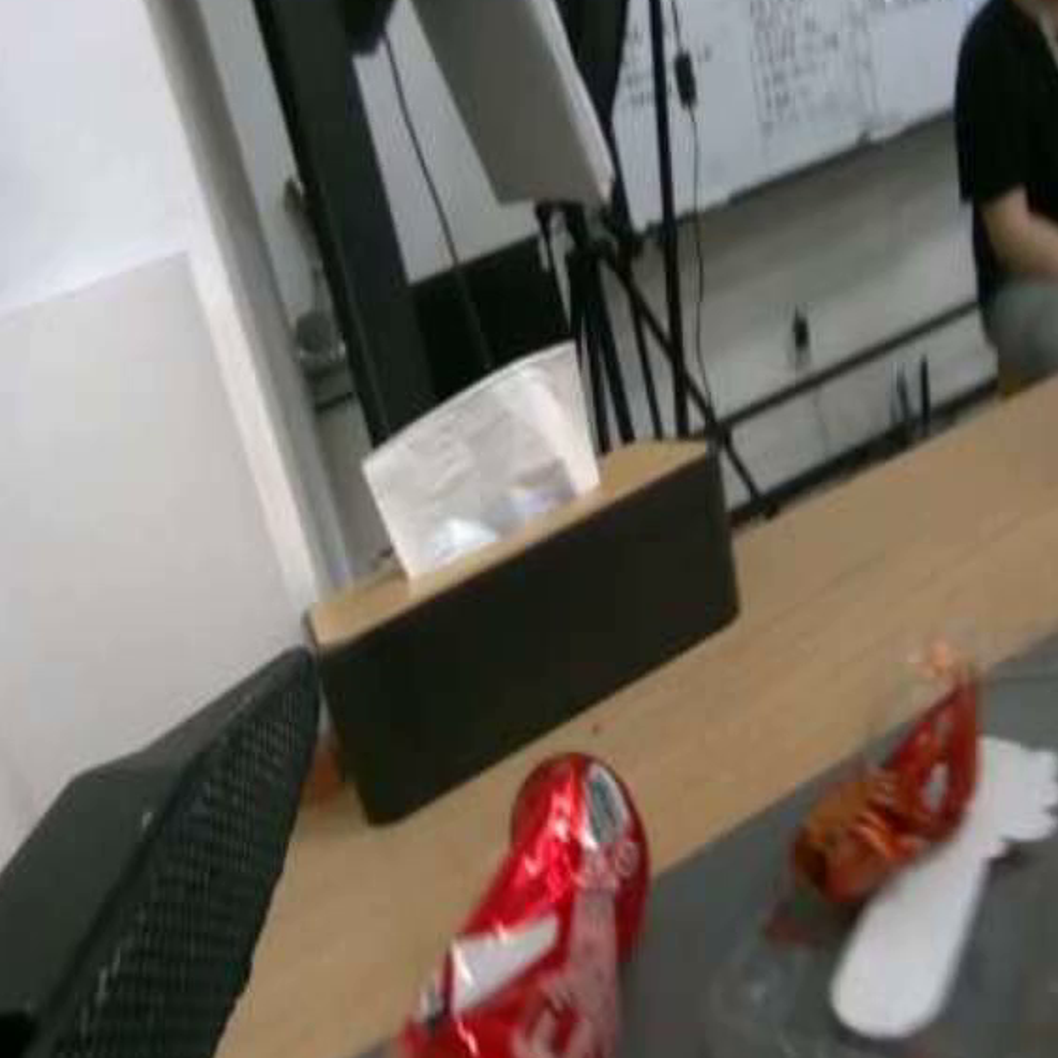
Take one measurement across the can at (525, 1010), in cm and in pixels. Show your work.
True size ≈ 5.5 cm
Edge pixels: (433, 981), (617, 1040)
Size in the image = √((617 − 433)² + (1040 − 981)²) = 193 px
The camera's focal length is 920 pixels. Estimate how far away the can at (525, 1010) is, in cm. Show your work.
Distance = focal length × true size ÷ size in the image = 920 × 5.5 ÷ 193 = 26.2 cm
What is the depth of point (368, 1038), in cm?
34.3
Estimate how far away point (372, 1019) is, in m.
0.35
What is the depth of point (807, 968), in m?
0.29
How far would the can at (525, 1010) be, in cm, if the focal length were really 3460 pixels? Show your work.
Distance = focal length × true size ÷ size in the image = 3460 × 5.5 ÷ 193 = 98.6 cm
